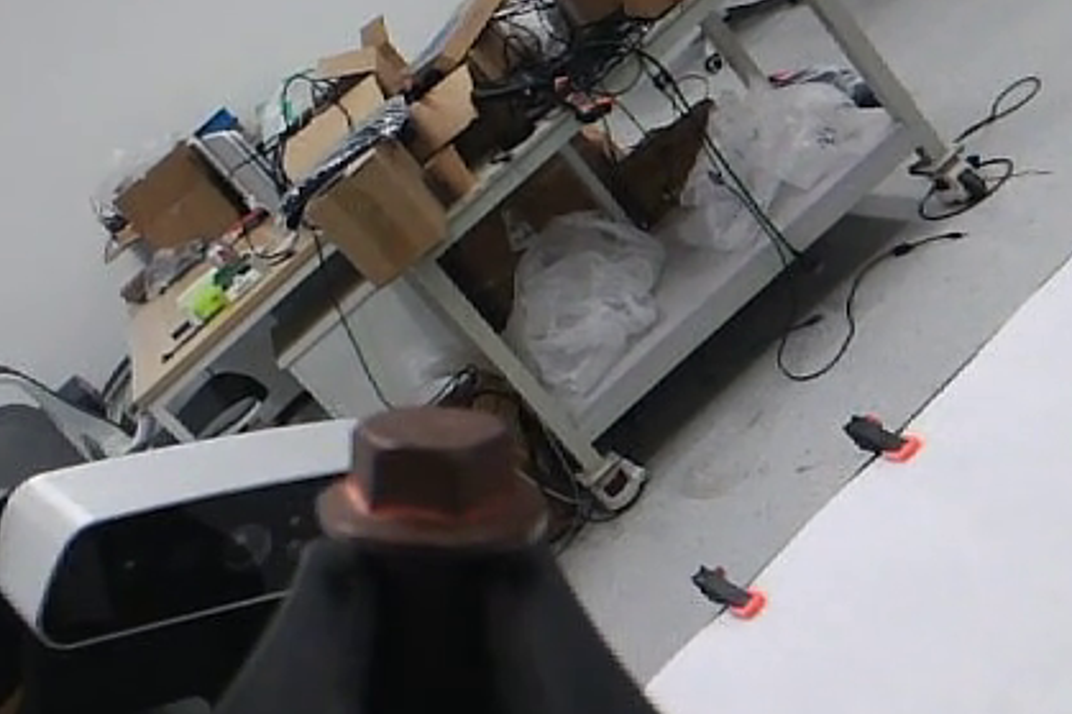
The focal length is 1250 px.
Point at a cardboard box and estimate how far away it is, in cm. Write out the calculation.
Position in the image: (385, 218)
Endpoints: (346, 175), (426, 254)
Size in the image = √((426 − 346)² + (254 − 175)²) = 112 px
Real size ≈ 22.1 cm
Depth = focal length × real size / size in the image = 1250 × 22.1 / 112 = 246.7 cm
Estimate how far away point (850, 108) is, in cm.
285.8
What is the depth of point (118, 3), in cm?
454.9
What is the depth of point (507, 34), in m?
2.865
